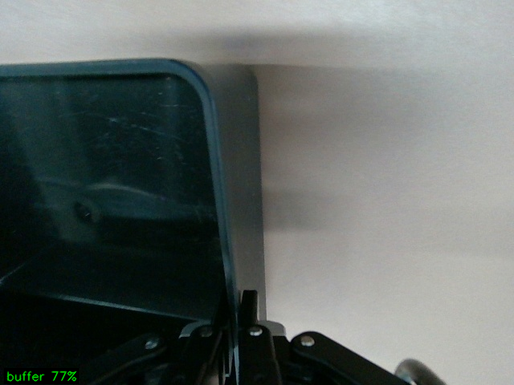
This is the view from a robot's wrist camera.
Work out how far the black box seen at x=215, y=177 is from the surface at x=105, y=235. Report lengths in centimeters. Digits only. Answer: 21.4
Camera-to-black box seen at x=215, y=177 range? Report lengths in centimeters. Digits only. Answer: 11.7
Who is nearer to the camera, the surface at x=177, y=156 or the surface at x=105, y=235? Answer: surface at x=177, y=156
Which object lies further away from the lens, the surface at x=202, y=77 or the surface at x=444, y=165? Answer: surface at x=444, y=165
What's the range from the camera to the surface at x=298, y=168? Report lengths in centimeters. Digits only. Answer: 23.0
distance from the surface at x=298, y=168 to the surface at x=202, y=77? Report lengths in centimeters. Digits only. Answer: 13.6
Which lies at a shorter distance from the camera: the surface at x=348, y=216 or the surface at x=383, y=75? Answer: surface at x=383, y=75
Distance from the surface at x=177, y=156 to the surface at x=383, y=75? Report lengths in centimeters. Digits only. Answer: 15.3
